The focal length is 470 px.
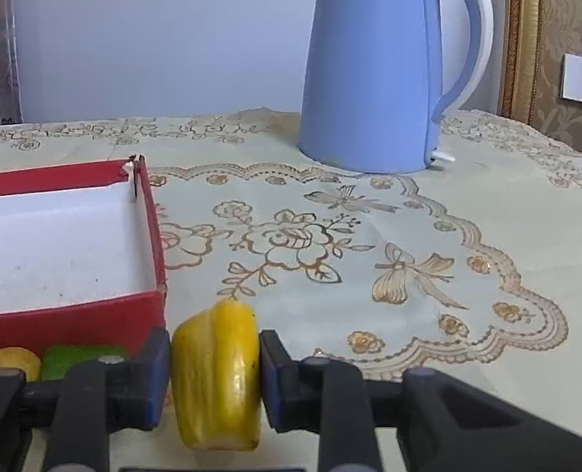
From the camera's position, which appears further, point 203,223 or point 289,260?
point 203,223

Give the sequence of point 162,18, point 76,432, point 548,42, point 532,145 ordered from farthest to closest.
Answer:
1. point 162,18
2. point 548,42
3. point 532,145
4. point 76,432

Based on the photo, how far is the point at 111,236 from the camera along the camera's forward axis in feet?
1.00

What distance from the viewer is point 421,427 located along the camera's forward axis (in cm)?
7.7

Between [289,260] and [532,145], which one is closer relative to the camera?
[289,260]

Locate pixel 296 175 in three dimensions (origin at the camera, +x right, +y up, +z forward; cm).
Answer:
(0.5, 5.6, 44.6)

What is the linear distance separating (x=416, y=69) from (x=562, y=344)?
0.31 m

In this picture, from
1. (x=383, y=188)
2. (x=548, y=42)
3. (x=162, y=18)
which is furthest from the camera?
(x=162, y=18)

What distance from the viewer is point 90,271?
0.865ft

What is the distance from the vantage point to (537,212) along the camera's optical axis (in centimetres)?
40.5

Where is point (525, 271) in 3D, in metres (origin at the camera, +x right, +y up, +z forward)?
(0.165, -0.025, 0.307)

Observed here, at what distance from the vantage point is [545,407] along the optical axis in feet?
0.64

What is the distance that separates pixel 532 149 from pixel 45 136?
65.6cm

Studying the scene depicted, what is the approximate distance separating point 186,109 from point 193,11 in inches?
9.85

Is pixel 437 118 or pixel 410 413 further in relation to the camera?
pixel 437 118

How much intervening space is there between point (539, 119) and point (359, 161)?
2.007ft

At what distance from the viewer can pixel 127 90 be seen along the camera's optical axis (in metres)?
1.16

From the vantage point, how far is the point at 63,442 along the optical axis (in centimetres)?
6.1

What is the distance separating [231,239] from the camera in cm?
32.0

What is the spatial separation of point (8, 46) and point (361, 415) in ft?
4.58

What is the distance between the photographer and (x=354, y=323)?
248 mm

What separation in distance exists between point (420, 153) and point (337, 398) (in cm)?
43.6

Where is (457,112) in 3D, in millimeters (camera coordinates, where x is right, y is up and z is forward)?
(298, 212, 792)
